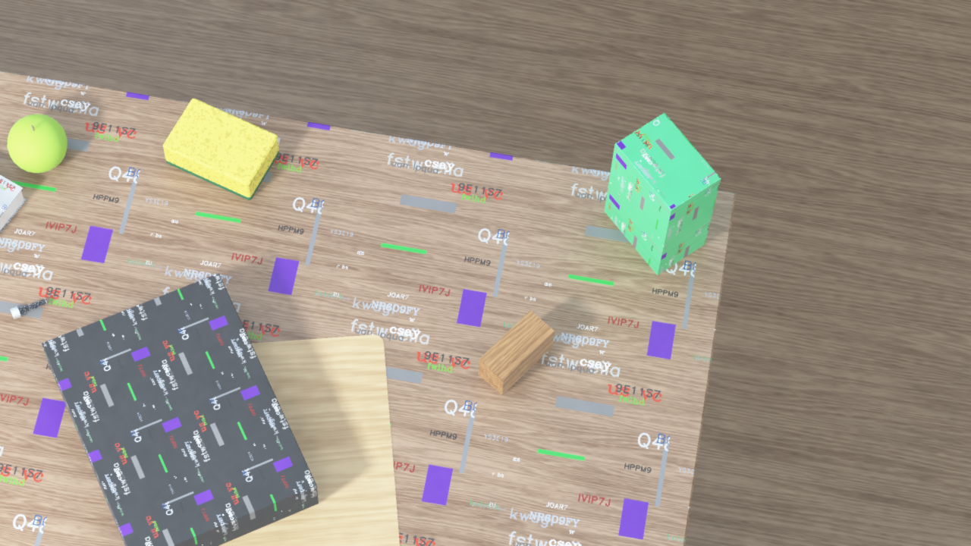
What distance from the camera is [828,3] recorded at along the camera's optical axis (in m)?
3.714

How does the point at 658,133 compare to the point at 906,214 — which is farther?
the point at 906,214

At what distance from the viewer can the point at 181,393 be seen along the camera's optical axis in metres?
2.492

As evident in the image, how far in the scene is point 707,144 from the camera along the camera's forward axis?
3.601 meters

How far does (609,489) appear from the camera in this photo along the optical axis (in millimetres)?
2518

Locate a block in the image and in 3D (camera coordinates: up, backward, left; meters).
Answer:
[516, 353], at (-0.084, -2.538, -0.032)

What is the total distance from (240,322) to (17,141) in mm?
327

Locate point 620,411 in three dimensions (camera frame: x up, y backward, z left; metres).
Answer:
(-0.146, -2.556, -0.142)

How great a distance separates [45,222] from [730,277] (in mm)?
1207

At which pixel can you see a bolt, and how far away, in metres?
[19,311], 2.576 metres

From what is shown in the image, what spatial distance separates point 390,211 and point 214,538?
425 mm

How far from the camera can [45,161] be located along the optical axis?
262.1cm

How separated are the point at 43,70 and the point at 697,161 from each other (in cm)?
143.0

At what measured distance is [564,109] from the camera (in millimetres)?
3620

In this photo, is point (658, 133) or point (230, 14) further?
point (230, 14)

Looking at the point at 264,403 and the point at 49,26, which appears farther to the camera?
the point at 49,26

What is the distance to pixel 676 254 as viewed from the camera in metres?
2.610

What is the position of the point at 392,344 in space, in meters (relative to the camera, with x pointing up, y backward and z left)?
(-0.076, -2.583, 0.099)

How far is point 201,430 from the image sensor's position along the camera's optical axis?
8.119ft
